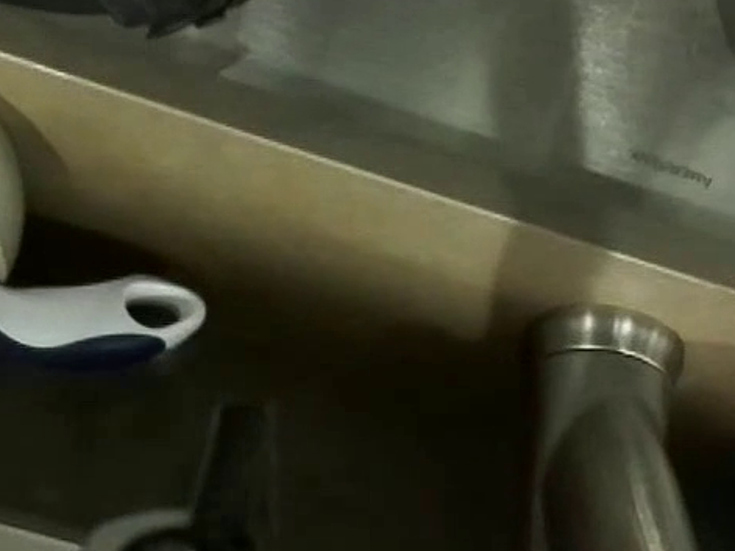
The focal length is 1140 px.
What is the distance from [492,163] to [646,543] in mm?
149

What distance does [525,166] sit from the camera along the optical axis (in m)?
0.421

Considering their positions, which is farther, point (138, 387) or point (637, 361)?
point (138, 387)

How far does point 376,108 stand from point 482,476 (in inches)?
7.30

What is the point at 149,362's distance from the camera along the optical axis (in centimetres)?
49.1

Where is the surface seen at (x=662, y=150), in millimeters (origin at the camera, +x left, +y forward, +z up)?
(-108, 421, 45)

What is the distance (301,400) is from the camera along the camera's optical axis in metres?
0.505

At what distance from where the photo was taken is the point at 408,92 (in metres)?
0.410

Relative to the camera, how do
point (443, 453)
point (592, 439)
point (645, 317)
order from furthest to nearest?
point (443, 453) > point (645, 317) > point (592, 439)

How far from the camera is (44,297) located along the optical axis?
422 millimetres

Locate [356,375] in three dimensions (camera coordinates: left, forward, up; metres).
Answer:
(0.005, 0.507, -0.045)

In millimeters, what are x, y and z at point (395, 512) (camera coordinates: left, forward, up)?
(-12, 494, -104)

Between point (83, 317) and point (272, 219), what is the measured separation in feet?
0.258

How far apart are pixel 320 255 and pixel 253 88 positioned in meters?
0.073

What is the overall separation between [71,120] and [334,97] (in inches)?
3.67

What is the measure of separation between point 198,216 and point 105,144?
45mm

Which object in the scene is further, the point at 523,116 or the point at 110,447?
the point at 110,447

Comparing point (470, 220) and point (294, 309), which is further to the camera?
point (294, 309)

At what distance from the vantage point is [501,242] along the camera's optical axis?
0.423 metres

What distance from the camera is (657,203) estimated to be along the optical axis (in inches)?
16.88

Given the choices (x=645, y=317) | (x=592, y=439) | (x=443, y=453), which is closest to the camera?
(x=592, y=439)

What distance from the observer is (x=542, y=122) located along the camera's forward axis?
0.416m

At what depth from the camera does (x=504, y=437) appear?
0.517m
